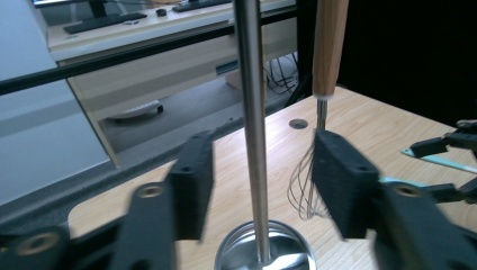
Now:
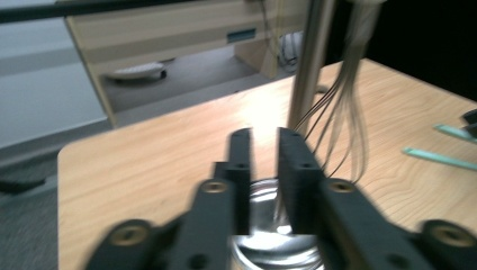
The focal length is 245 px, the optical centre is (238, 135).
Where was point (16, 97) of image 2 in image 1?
[23, 151]
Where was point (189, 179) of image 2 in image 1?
hidden
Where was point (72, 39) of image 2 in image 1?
[72, 93]
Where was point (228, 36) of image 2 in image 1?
[217, 69]
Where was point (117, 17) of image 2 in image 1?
[112, 67]
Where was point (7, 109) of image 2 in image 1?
[15, 164]
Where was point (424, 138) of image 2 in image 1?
[393, 164]
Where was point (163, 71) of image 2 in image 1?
[160, 106]
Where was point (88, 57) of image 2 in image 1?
[88, 106]
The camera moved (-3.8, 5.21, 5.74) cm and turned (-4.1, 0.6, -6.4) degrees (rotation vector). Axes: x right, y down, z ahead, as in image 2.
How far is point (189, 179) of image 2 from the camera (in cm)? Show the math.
In image 1: hidden, so can't triangulate
Estimated depth ≈ 37.8 cm
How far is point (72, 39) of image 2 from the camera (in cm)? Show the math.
In image 1: (72, 93)
Lens distortion: small
With the camera's turn undone = (72, 93) rotated by (4.1, -0.6, 6.4) degrees = (72, 55)
Parallax in y = 55 − 39 = 16 px
Pixels from centre = 55 − 135 = -80 px
Depth = (focal length × move down − pixels from centre × move ahead) / parallax = (245 × 5.21 − (-80) × 5.74) / 16 = (1276.45 − (-459.2)) / 16 = 1735.65 / 16 = 108.5 cm
